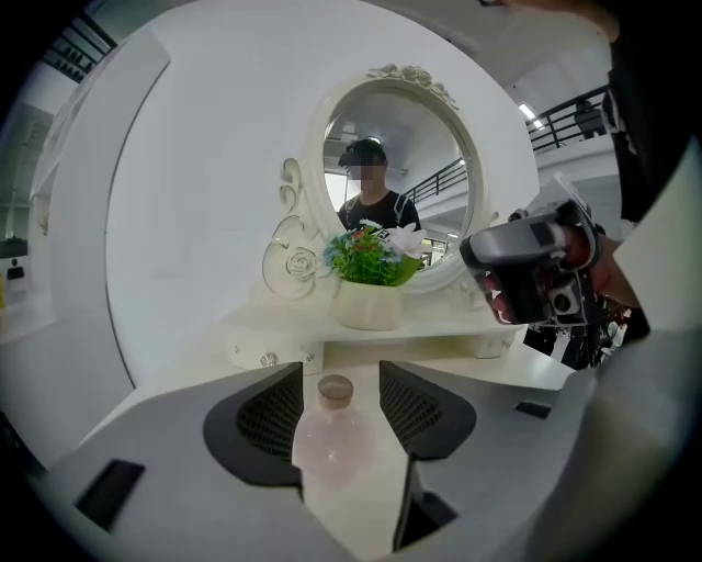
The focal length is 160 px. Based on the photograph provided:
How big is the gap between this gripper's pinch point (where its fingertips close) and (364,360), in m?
0.255

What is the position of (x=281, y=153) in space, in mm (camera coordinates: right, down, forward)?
(-147, -282, 298)

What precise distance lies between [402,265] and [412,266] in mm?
21

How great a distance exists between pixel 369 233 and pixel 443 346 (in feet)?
1.197

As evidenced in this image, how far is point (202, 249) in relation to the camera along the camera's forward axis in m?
0.320

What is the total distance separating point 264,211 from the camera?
0.318 metres

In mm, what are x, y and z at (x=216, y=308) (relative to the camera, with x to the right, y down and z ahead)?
(-322, 70, 342)

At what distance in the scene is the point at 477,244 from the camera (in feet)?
0.329

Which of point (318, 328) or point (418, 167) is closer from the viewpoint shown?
point (318, 328)

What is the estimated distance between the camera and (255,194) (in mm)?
310

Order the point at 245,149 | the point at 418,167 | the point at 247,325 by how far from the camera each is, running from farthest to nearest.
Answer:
the point at 418,167 → the point at 245,149 → the point at 247,325

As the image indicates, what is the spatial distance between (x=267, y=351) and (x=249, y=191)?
0.330 meters

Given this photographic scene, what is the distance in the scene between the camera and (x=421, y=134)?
0.364 metres

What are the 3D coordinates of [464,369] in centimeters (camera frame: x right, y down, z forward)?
(26.5, 20.2, 30.5)

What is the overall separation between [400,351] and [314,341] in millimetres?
229

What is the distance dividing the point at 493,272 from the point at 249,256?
40.1 cm

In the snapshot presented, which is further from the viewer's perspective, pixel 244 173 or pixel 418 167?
pixel 418 167

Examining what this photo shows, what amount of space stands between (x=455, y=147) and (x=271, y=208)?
56.5 cm

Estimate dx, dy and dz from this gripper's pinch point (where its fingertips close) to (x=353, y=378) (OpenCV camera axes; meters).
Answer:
(0.003, 0.127, 0.169)

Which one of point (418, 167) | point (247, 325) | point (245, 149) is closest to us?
point (247, 325)

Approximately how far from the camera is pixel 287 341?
0.244m

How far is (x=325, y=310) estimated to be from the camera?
0.340 metres

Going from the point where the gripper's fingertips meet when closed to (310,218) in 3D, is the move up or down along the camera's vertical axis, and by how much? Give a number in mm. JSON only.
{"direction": "up", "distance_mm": 182}

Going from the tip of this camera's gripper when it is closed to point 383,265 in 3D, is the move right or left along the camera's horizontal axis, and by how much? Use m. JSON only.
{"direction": "right", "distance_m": 0.050}

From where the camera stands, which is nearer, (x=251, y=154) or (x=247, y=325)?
(x=247, y=325)

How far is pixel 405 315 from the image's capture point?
1.295ft

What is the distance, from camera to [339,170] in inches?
13.68
